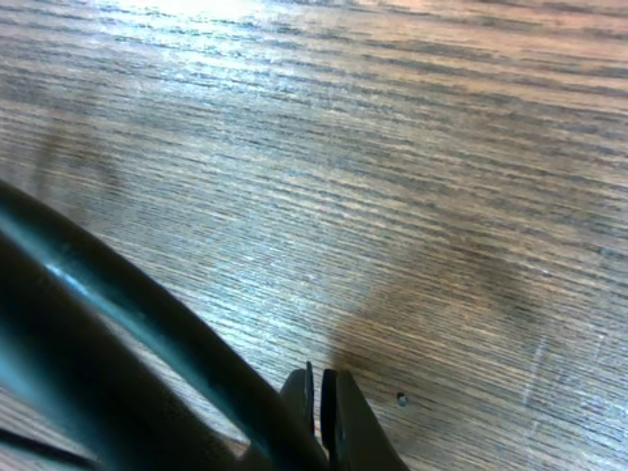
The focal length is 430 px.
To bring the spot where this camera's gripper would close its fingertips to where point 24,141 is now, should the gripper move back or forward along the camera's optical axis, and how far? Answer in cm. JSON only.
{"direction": "forward", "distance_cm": 2.2}

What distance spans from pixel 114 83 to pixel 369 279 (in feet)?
0.246

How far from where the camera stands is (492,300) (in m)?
0.083

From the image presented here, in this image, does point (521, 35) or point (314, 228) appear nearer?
point (521, 35)

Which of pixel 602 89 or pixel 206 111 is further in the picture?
pixel 206 111

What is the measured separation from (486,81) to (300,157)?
38 mm

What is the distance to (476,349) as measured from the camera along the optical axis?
87 millimetres

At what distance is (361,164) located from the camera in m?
0.084

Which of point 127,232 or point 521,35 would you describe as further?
point 127,232

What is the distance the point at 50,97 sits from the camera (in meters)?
0.109

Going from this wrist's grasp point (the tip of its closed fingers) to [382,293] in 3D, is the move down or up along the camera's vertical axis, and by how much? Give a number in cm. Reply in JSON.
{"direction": "up", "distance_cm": 2.2}

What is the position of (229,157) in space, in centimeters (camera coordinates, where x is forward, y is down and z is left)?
(9.5, -1.7, 1.9)

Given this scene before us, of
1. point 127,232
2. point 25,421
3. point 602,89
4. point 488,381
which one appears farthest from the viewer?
point 25,421

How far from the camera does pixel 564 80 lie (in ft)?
0.222

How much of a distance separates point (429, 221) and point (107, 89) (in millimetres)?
81

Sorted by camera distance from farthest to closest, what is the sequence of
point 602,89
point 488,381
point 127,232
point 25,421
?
point 25,421 → point 127,232 → point 488,381 → point 602,89

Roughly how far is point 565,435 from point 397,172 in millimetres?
64

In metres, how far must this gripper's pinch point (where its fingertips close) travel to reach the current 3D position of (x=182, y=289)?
0.045

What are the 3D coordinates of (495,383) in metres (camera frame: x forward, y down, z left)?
(0.088, 0.031, -0.038)

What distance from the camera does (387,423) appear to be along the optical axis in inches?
3.98

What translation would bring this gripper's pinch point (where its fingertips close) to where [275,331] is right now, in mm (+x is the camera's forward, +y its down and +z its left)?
(10, -11, 11)

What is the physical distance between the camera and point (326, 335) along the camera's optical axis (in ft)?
0.327

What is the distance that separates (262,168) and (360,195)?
2.3cm

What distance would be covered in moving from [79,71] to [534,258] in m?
0.110

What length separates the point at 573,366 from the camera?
81 millimetres

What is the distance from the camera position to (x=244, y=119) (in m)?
0.091

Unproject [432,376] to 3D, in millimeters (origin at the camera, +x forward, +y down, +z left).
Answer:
(93, 31, -26)
